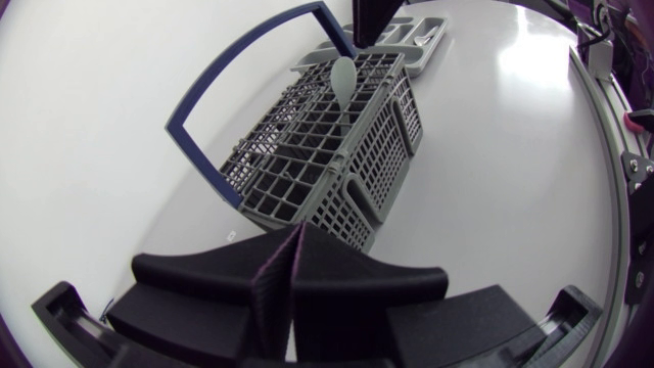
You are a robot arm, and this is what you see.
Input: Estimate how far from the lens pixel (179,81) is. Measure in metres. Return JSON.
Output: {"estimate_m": 0.567}
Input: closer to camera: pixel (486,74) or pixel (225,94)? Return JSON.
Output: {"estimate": "pixel (486,74)"}
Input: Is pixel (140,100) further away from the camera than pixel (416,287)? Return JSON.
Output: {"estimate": true}
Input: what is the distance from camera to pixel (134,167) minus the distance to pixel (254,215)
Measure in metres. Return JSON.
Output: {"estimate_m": 0.332}
